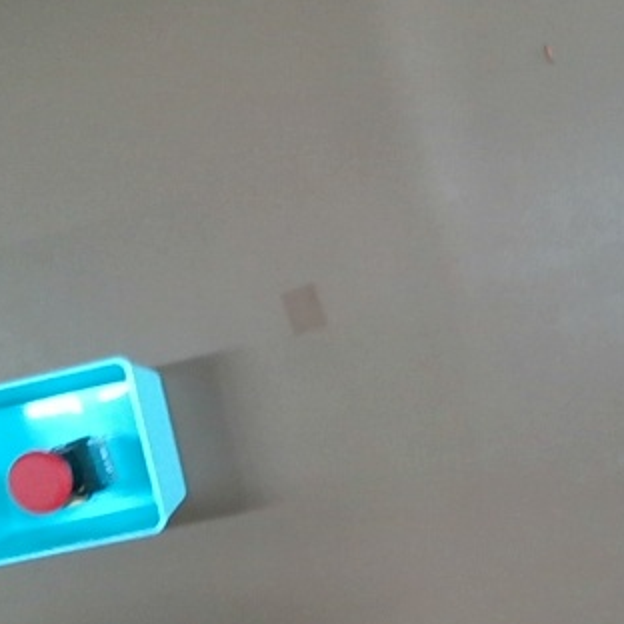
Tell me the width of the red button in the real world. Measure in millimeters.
38 millimeters
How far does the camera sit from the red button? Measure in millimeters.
459 millimeters
